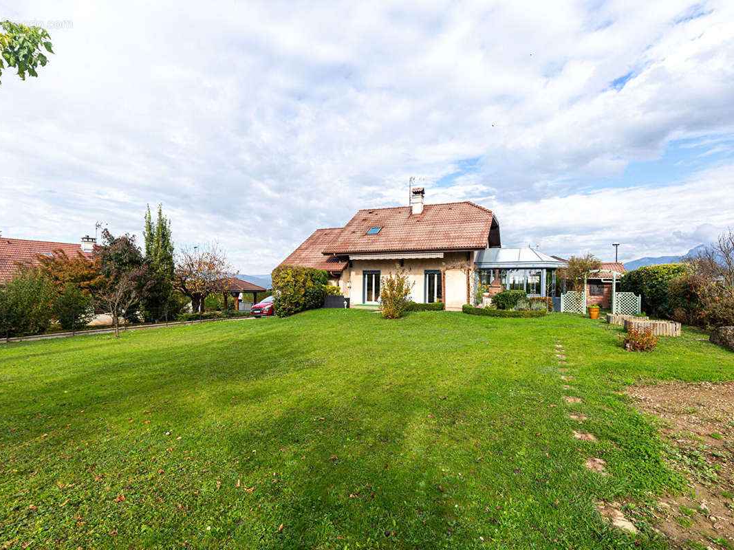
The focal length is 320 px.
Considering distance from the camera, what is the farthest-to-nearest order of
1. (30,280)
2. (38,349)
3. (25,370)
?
(30,280), (38,349), (25,370)

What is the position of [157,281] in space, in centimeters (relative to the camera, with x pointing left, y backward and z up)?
(1334, -2051, -42)

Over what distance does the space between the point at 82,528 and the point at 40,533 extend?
0.29 m

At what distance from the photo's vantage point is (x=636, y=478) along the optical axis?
3331 millimetres

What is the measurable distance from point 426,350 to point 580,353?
3.99m

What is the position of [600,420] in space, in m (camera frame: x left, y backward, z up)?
(-3.33, -4.63, -2.07)

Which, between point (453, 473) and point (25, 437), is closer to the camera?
point (453, 473)

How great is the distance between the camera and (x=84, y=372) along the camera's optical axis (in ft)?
24.3

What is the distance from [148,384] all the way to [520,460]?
22.2 feet

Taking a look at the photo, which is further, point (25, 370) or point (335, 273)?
point (335, 273)

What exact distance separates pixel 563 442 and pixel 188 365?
7966mm

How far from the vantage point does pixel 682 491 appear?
10.3 ft

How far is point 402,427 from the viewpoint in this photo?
4.46m

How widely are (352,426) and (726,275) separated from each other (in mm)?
13720

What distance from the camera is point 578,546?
2547 mm

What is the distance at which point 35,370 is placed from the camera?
7648 mm

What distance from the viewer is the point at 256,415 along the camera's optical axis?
4.91 metres

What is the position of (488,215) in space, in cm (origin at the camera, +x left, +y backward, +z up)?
(-741, -1986, 364)

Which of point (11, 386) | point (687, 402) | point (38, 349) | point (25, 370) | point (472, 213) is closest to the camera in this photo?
point (687, 402)

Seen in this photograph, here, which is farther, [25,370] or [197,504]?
[25,370]

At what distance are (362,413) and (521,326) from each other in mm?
10119

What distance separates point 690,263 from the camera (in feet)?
42.1

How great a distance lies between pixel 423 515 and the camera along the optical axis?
113 inches
